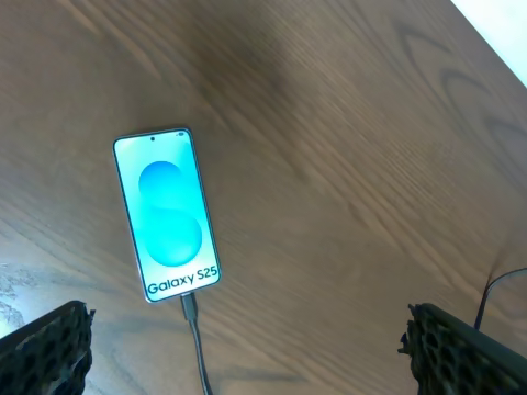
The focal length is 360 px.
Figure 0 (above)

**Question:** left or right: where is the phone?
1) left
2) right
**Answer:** 1) left

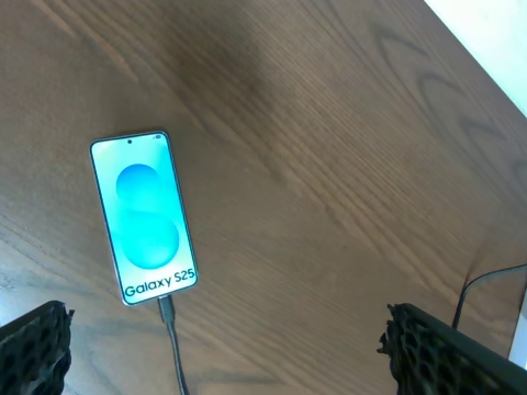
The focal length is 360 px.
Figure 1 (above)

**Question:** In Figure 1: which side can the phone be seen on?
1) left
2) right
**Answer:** 1) left

